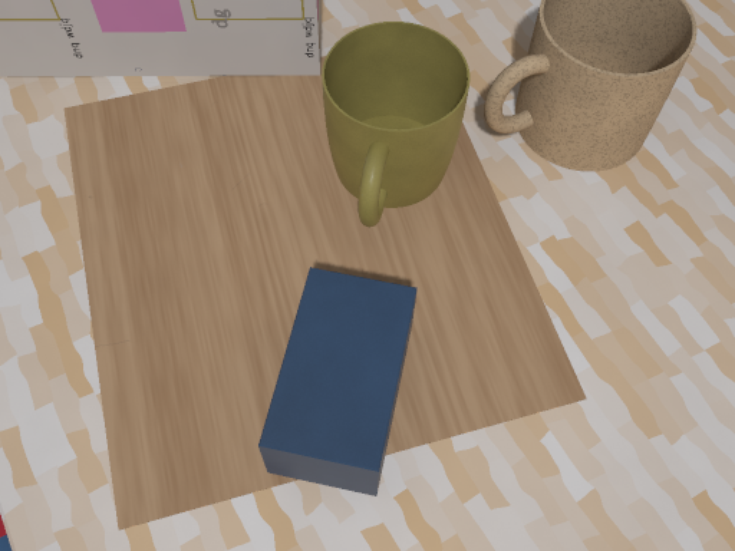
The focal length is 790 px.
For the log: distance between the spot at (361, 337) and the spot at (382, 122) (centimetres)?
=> 16.1
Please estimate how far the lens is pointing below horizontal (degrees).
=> 60
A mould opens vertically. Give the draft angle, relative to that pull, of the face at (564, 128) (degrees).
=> 1
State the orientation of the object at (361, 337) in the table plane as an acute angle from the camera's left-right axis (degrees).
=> 78
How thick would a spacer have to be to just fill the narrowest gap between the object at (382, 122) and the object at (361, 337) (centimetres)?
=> 3.4
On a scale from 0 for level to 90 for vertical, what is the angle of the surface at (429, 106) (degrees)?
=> 84
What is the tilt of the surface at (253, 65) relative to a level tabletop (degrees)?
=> 90
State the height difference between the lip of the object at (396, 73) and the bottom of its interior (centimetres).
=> 6.7
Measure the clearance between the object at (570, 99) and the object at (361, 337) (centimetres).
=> 11.4
